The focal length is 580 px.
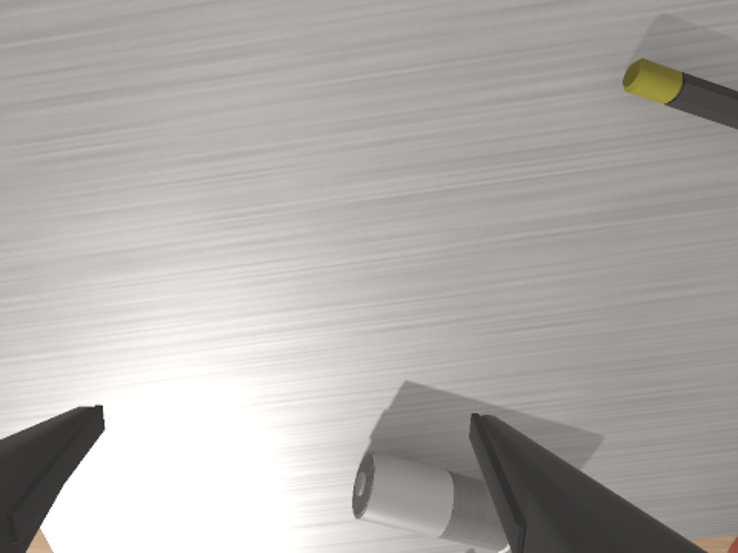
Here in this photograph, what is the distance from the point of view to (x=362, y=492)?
0.180m

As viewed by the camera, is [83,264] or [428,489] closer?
[83,264]

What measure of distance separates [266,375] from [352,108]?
8.4 centimetres

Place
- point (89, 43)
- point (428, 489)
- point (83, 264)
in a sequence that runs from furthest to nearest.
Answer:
point (428, 489)
point (83, 264)
point (89, 43)

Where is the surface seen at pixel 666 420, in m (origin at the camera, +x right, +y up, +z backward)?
(0.096, -0.047, -0.192)

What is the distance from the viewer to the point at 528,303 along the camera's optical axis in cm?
16.9

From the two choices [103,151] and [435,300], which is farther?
[435,300]

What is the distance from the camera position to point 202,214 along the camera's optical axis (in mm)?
150

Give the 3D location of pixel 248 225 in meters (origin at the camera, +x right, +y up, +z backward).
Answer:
(-0.032, 0.014, -0.152)

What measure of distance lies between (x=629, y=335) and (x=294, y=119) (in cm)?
11.7

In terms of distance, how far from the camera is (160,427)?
0.182m

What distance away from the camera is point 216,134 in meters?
0.141

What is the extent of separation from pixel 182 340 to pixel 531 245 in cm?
10.3

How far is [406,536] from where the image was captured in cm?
21.1

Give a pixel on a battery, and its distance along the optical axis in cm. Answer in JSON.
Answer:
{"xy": [426, 501], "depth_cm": 17.8}

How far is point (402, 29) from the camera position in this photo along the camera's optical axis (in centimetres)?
13.3

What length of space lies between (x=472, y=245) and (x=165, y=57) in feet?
0.298

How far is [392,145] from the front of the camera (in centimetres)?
14.5

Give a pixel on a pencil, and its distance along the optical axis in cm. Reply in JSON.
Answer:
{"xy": [728, 106], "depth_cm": 13.9}
